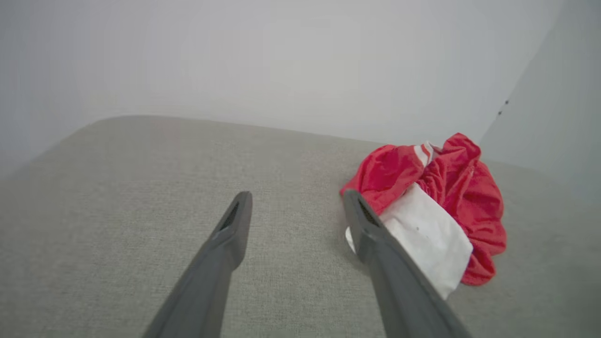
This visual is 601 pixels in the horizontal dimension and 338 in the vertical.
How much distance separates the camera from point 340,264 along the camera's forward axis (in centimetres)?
22.5

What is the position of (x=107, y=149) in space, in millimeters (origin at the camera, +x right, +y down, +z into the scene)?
(-288, -18, 339)

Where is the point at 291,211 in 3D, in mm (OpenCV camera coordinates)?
(-9, 59, 270)

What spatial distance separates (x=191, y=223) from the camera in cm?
23.9

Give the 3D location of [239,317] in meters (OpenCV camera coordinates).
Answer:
(-0.047, 0.124, 0.181)

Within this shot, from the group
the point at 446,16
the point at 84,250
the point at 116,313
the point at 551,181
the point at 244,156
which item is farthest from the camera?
the point at 446,16

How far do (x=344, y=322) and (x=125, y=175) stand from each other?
299 millimetres

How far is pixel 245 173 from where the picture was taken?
1.043 feet

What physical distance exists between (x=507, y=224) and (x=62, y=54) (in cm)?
88.7

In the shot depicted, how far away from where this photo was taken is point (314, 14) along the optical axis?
0.513 m

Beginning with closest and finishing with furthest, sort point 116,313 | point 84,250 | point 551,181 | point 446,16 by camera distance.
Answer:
point 116,313, point 84,250, point 551,181, point 446,16

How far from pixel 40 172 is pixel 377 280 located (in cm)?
41.2

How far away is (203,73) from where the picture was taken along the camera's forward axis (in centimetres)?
54.6

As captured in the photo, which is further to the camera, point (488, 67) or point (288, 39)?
point (488, 67)

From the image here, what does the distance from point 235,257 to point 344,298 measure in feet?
0.541

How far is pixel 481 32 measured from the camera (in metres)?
0.583

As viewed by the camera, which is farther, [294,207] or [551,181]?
[551,181]

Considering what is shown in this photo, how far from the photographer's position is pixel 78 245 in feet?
0.665

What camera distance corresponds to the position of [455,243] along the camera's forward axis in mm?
198

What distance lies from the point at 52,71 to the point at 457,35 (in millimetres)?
980

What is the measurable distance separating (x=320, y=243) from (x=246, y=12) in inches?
19.62

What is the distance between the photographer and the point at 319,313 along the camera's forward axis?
19.0cm

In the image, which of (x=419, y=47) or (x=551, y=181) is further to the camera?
(x=419, y=47)
